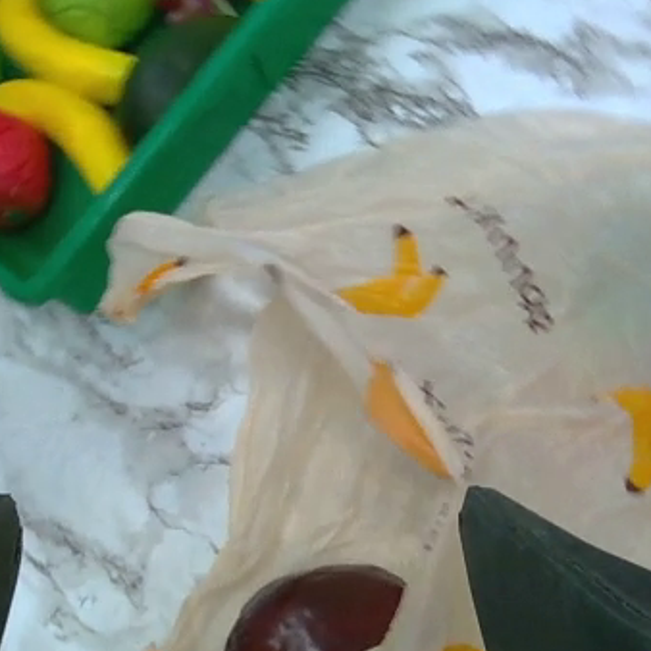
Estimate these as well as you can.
- Calling sorted(objects, key=lambda o: o.y) on pixel coordinates with y pointing down, which is last, the yellow banana at x=91, y=70 or the glossy dark red apple at x=305, y=628?
- The glossy dark red apple
- From the camera's view, the space between the yellow banana at x=91, y=70 and the glossy dark red apple at x=305, y=628 lies on which side of the glossy dark red apple at x=305, y=628, left or right?
- Left
- Suppose a camera move to centre the green tray at x=56, y=259 is too small. Which side of centre will the green tray at x=56, y=259 still be on, left or right?
- Left
- If the arm on the image's left takes whichever of the two is further left, which does it take, the yellow banana at x=91, y=70 or the glossy dark red apple at x=305, y=628?
- The yellow banana
